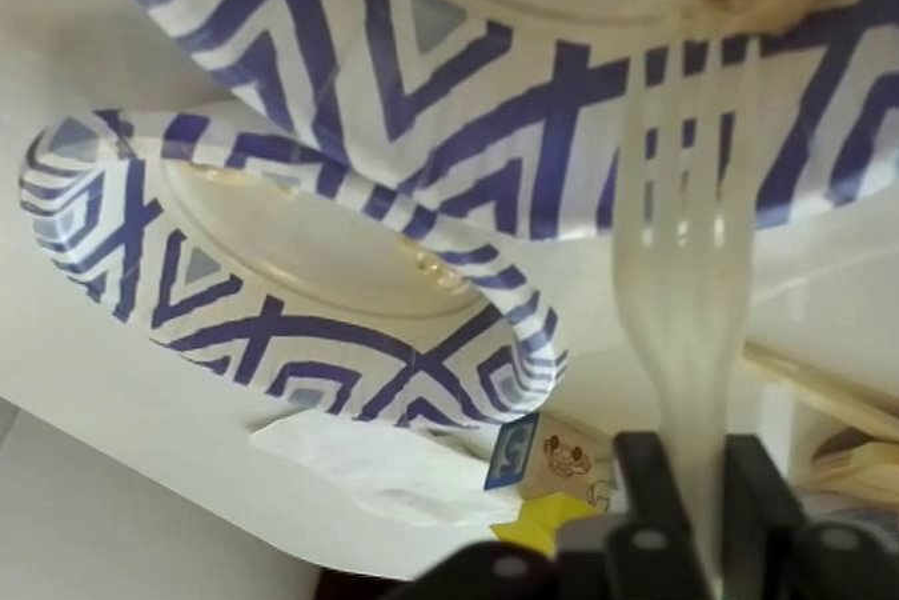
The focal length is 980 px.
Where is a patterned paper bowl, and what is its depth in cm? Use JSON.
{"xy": [219, 234], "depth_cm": 30.7}
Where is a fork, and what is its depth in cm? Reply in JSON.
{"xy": [681, 207], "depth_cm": 17.8}
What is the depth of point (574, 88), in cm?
19.2
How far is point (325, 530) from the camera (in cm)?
66.4
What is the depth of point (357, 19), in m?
0.19
